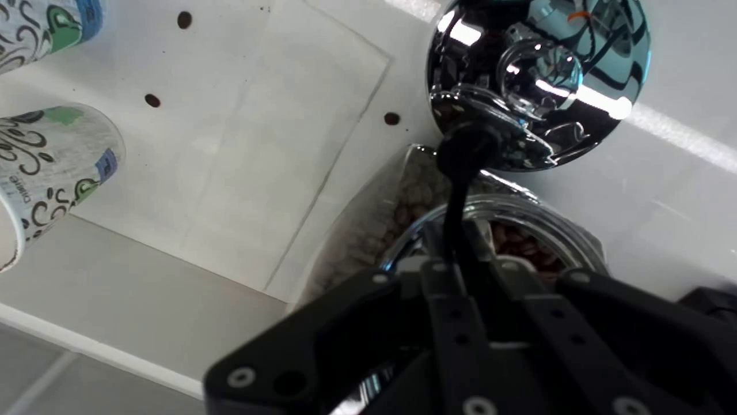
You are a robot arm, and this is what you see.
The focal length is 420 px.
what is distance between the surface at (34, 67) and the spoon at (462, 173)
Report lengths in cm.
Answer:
33.6 cm
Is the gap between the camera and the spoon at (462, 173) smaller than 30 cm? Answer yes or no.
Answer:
yes
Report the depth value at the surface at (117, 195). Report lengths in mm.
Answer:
356 mm
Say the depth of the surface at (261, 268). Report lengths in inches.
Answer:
14.7 in
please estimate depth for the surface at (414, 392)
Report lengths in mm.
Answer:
83 mm
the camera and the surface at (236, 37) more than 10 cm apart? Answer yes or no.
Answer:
yes
